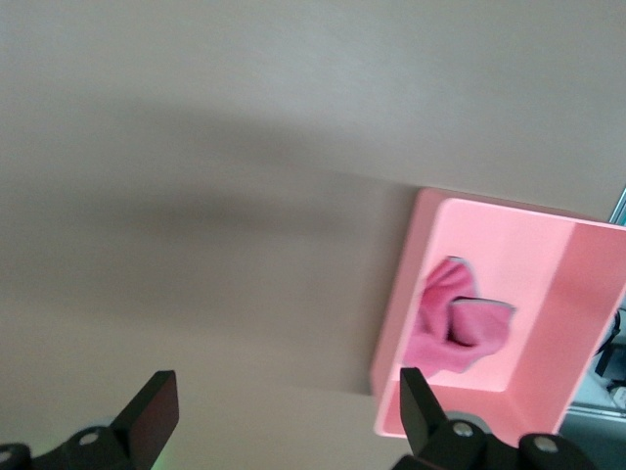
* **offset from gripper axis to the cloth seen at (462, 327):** right 8.8 inches and down 4.4 inches
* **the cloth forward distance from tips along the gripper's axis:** 14.1 inches
